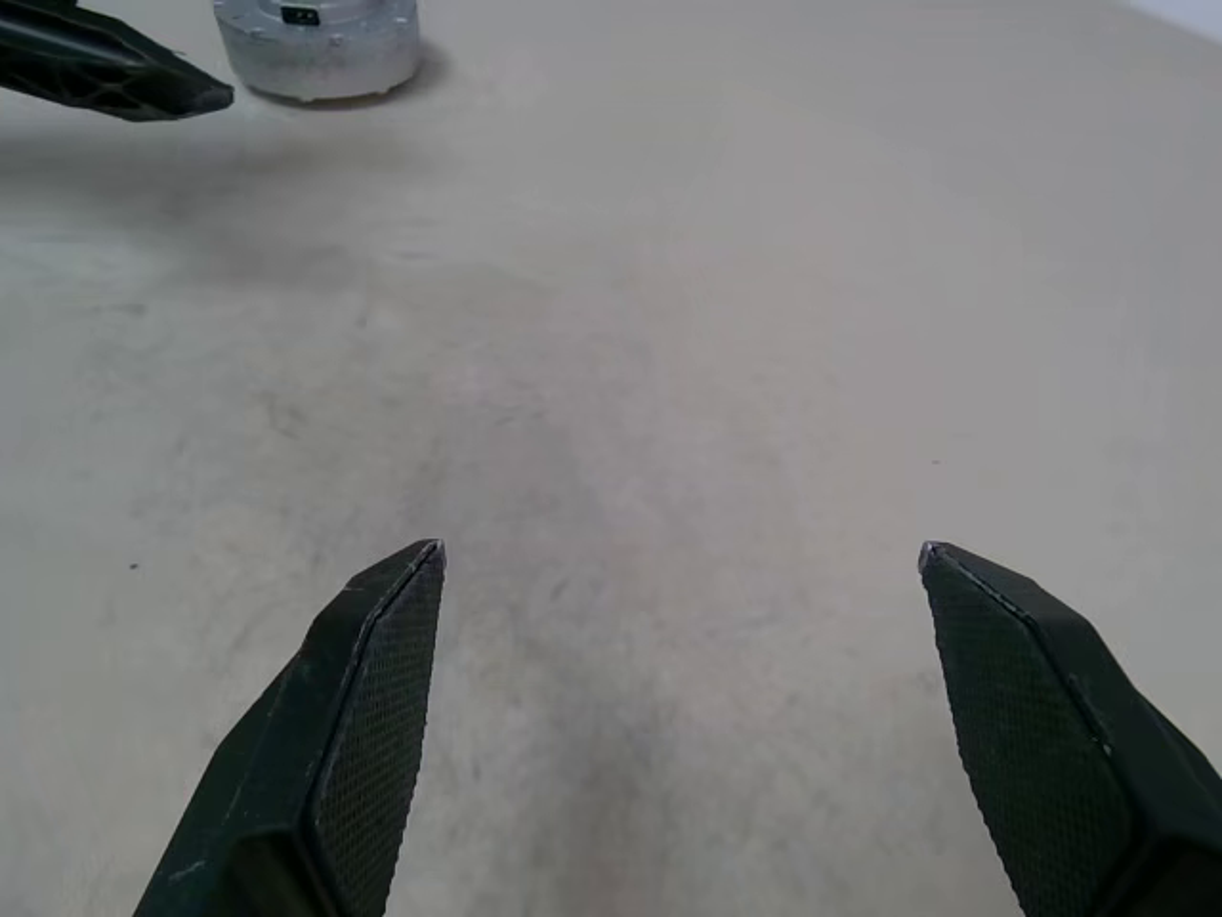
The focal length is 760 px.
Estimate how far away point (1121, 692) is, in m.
0.071
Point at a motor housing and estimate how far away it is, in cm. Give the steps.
Location: (319, 42)
Opposite edges: (226, 51), (419, 51)
Apparent size = 419 - 226 = 193 px
True size ~ 7.8 cm
Depth = focal length * true size / apparent size = 760 * 7.8 / 193 = 30.7 cm
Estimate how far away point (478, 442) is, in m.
0.206
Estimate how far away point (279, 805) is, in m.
0.061
